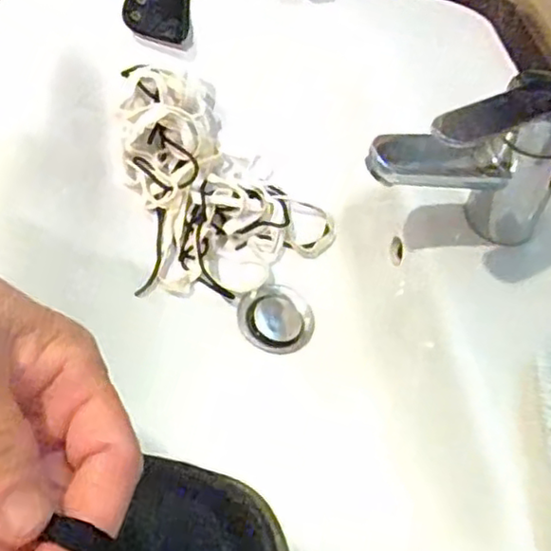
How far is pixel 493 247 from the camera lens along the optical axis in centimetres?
43.8

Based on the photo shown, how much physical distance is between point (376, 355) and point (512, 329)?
0.118m

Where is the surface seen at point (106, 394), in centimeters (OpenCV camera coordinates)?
(-5.2, 3.6, 20.3)

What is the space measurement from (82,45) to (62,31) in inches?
0.85

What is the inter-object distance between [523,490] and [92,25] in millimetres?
449

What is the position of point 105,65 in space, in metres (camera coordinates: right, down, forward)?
(-0.142, -0.175, 0.523)

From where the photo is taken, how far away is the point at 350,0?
56.4 cm

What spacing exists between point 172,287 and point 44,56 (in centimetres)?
22.3

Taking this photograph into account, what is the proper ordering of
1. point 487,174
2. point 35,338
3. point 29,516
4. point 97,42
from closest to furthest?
point 29,516
point 35,338
point 487,174
point 97,42

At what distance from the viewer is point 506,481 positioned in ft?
1.252

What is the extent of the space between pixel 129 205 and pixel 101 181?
0.100 feet

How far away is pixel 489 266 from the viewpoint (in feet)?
1.423

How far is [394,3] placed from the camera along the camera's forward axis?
1.881 ft

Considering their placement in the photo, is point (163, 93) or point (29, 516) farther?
point (163, 93)

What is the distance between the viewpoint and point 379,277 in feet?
1.824

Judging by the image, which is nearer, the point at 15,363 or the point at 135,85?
the point at 15,363

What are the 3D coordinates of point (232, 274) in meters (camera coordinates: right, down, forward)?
(-0.035, -0.001, 0.540)

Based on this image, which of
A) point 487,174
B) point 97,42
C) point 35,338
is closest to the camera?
point 35,338

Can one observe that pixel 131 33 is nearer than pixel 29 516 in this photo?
No

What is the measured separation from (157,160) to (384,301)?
0.219 m

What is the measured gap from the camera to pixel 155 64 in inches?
21.18

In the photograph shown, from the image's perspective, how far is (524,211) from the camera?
0.438 m

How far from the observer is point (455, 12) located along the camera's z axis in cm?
57.3
